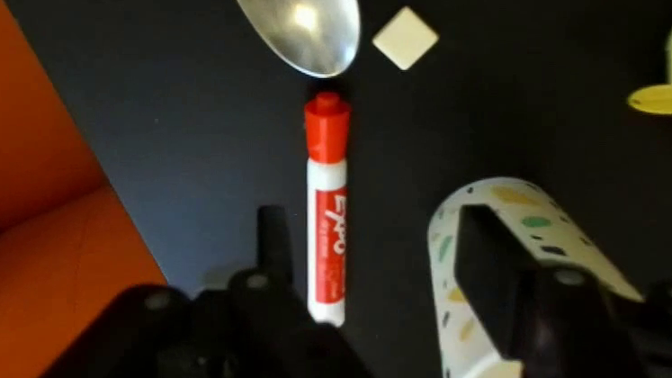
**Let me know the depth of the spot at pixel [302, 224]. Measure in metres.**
0.309m

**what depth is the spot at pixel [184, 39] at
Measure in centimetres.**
25.7cm

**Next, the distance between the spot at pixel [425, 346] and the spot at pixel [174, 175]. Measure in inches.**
6.3in

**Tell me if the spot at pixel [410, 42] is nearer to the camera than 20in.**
yes

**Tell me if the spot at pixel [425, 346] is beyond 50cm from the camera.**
no

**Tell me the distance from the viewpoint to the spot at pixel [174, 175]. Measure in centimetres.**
29.1cm

